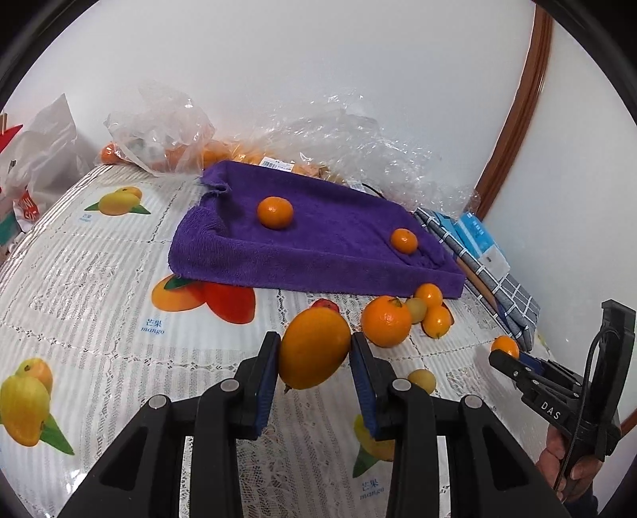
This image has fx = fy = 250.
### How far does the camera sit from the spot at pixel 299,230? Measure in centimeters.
~28.8 centimeters

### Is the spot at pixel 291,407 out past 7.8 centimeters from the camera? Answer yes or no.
yes

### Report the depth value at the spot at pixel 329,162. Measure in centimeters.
~44.4 centimeters

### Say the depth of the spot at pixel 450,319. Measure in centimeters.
~22.8 centimeters

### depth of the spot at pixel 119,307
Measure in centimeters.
~13.3 centimeters

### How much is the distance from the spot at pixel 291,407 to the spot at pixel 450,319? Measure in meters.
~0.187 meters

